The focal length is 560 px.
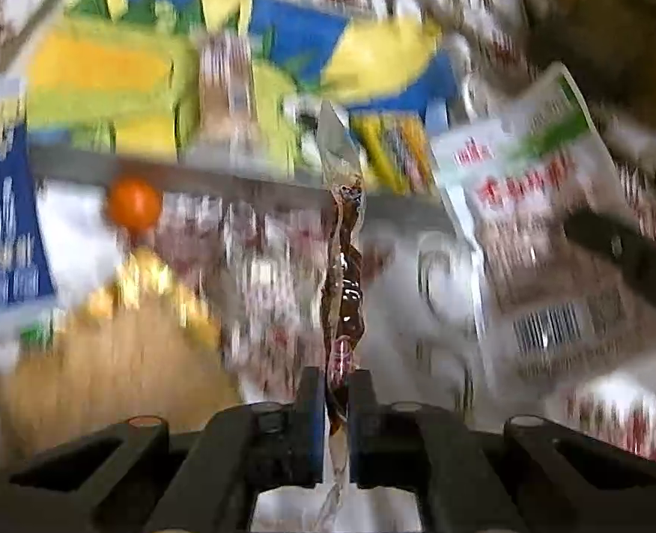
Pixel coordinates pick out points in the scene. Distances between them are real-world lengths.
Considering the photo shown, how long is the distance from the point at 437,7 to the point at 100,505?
1.909 ft

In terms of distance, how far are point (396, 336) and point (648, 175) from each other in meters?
0.287

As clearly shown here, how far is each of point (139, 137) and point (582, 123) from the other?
0.275 metres

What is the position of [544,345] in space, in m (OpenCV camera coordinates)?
(0.096, 0.036, 0.233)

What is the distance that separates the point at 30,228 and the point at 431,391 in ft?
0.764

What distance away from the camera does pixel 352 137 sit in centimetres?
41.9

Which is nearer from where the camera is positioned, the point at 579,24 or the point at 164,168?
the point at 164,168

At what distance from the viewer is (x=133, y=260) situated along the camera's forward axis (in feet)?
0.942

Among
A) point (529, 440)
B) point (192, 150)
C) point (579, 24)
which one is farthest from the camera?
point (579, 24)

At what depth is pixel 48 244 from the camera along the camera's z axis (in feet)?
0.899

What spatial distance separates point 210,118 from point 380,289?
15.3 cm

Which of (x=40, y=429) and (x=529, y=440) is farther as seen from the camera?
(x=40, y=429)

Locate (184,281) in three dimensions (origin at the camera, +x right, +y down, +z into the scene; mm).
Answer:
(-78, 8, 296)

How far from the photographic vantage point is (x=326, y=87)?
18.07 inches

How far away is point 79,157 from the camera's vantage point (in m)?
0.294

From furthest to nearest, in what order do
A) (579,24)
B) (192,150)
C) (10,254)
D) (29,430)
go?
(579,24)
(192,150)
(10,254)
(29,430)

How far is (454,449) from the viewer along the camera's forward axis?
0.084 m

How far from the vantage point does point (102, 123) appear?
35.2 centimetres

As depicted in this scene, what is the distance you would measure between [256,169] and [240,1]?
0.246 metres

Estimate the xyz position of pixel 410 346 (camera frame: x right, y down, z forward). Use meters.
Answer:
(0.050, 0.048, 0.329)

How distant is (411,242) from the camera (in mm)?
367

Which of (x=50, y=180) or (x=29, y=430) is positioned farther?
(x=50, y=180)

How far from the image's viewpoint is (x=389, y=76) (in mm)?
495
